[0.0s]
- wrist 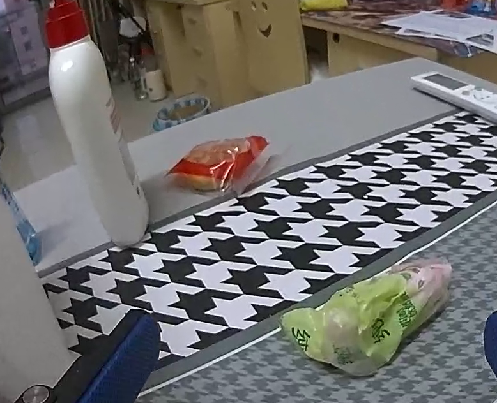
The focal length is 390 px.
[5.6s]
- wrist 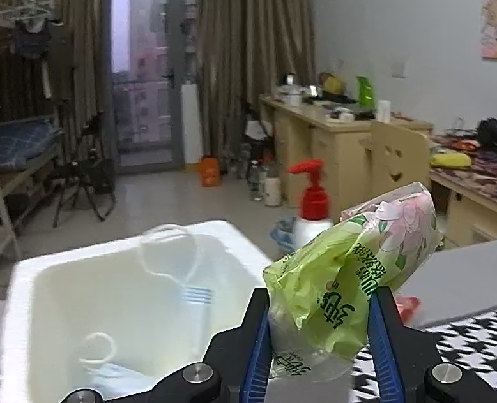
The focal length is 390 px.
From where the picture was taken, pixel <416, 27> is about 189.6 centimetres away.
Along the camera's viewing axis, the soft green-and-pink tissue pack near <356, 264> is 11.1 centimetres out.
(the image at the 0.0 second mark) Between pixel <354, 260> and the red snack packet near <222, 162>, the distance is 13.3 centimetres.
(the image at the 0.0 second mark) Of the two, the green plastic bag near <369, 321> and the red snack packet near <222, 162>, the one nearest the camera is the green plastic bag.
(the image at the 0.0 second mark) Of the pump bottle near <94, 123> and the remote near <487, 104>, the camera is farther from the remote.
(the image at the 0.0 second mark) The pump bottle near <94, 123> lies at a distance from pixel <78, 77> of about 3.1 centimetres.
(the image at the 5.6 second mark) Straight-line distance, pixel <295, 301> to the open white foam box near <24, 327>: 17.4 centimetres.
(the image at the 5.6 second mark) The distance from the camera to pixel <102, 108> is 364.2 centimetres.
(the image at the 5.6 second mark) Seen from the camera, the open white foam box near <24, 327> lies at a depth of 19.1 centimetres.
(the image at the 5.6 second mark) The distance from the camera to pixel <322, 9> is 326.6 centimetres.
